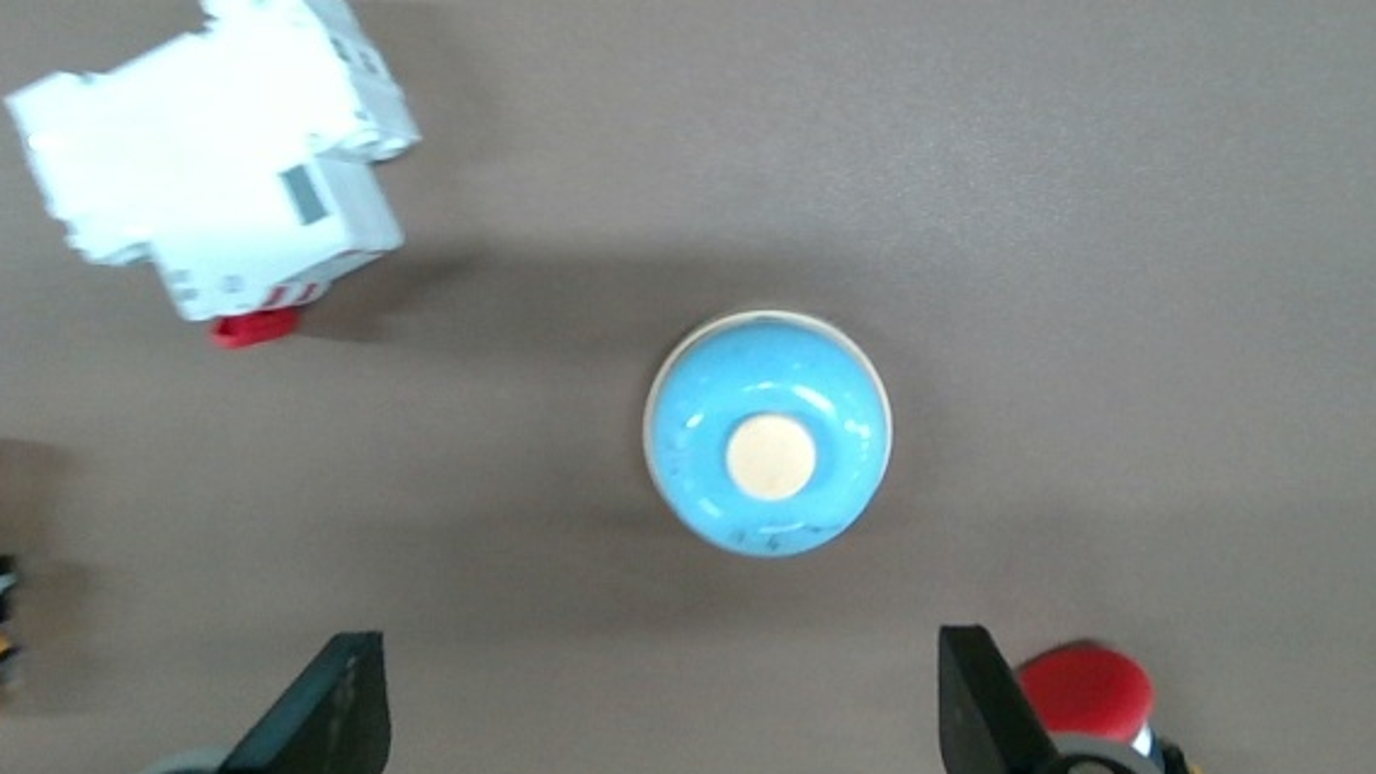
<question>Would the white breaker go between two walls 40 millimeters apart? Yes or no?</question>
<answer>No.</answer>
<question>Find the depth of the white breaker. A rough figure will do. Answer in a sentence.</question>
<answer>The z-distance from the camera to the white breaker is 218 millimeters.</answer>
